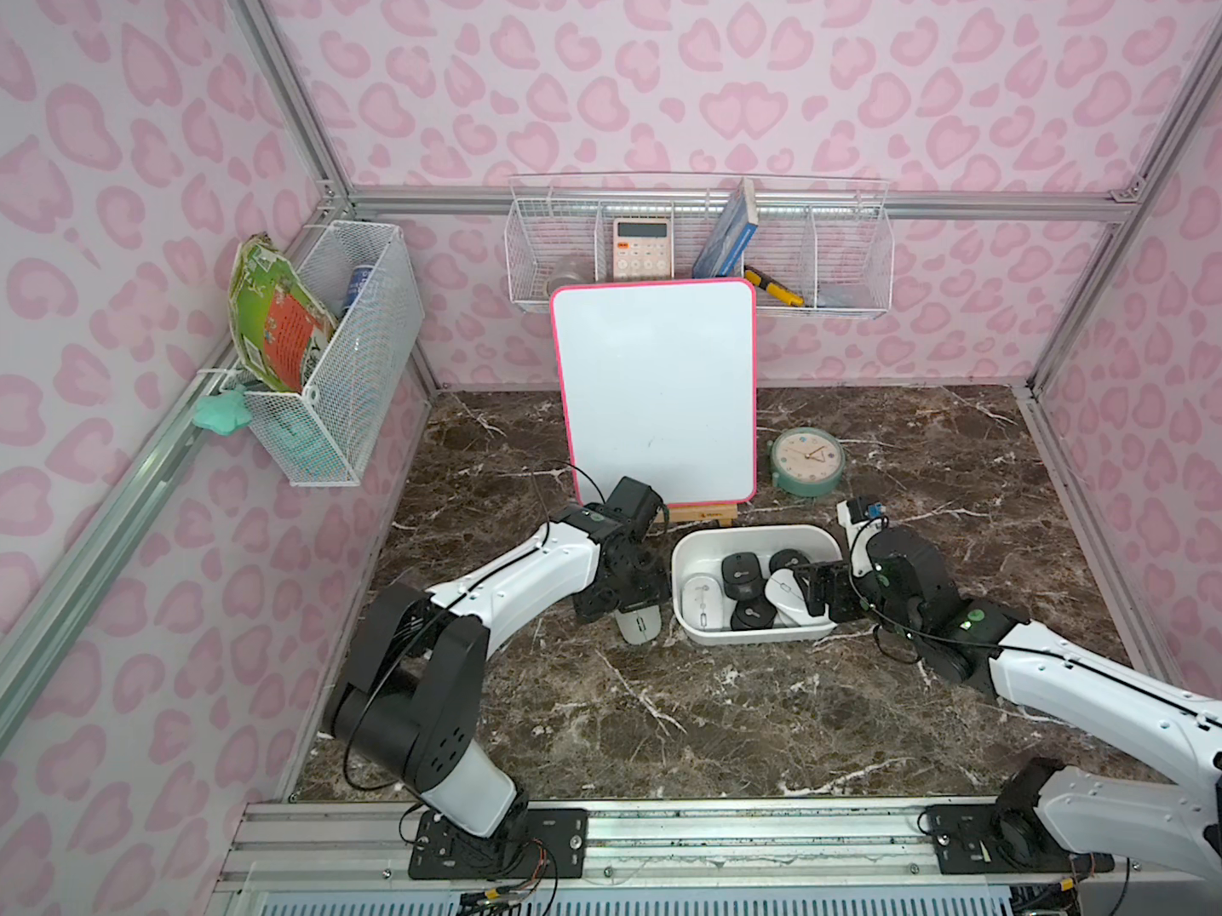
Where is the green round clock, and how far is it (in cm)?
(806, 461), 108.3 cm
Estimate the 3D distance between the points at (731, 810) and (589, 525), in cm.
41.5
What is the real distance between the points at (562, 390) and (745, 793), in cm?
58.1
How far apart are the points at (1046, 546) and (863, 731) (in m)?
0.43
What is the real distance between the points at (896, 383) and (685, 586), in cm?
60.6
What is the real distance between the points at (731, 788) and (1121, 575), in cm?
71.0
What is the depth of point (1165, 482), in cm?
96.2
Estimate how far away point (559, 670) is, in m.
0.89
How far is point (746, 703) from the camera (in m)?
0.86
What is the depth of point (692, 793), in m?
0.79
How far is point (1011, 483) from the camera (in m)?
1.08
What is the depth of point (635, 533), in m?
0.75
